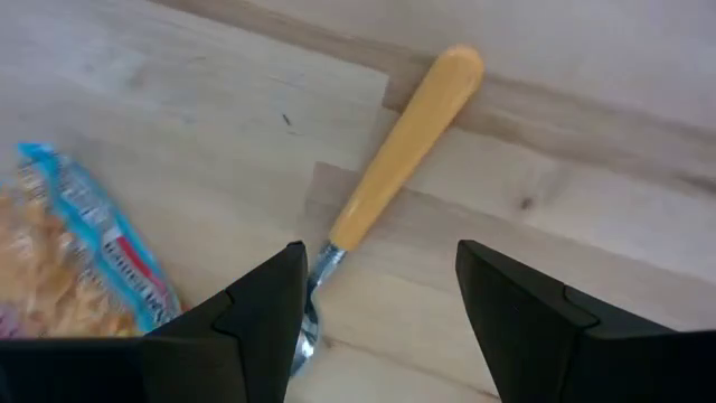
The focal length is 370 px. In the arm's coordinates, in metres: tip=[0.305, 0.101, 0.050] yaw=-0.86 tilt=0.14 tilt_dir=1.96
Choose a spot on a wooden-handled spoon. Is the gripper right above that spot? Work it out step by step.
Wooden-handled spoon: pixel (404, 151)
Where the gripper would land: (397, 199)
Error right in the image ≈ 0.001 m
Error up in the image ≈ 0.023 m
Image right, in the arm's axes = (cos(yaw), sin(yaw)) = (cos(-0.86), sin(-0.86)) = (0.652, -0.758)
Image up, in the arm's axes = (-sin(yaw), cos(yaw)) = (0.758, 0.652)
Move = error right × image right + error up × image up = 0.001 × (0.652, -0.758) + 0.023 × (0.758, 0.652) = (0.018, 0.014) m
Target = tip + move = (0.305, 0.101) + (0.018, 0.014) = (0.323, 0.115) m
Distance to move = √(0.018² + 0.014²) = 0.023 m
Lined up (within 0.02 m)? 0.023 ≥ 0.02, so no
